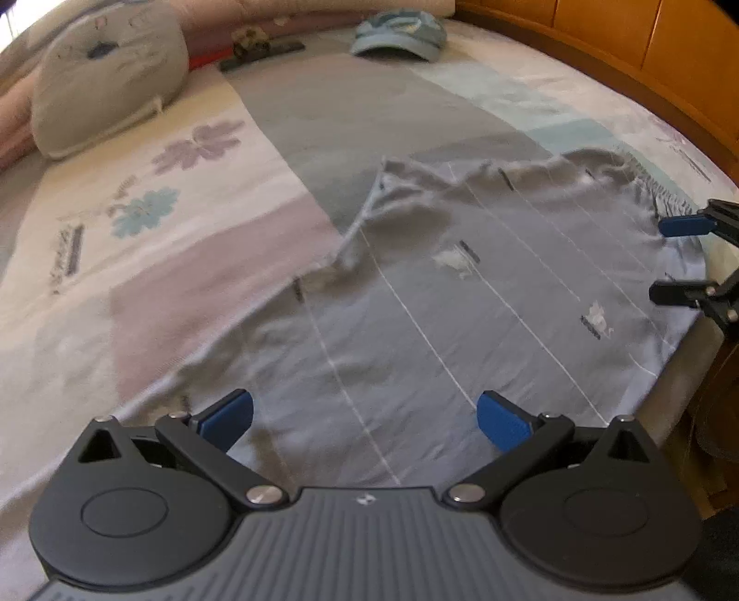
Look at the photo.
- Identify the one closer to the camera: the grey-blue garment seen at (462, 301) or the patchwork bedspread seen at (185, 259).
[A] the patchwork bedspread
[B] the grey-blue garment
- B
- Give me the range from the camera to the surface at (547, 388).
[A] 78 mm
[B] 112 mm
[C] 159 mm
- C
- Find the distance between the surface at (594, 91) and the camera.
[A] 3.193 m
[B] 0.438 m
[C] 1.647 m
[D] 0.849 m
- B
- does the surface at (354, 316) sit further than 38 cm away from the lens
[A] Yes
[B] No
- B
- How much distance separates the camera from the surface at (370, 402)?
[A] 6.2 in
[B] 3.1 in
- A
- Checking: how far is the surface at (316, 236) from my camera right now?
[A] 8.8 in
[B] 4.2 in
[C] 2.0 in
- A
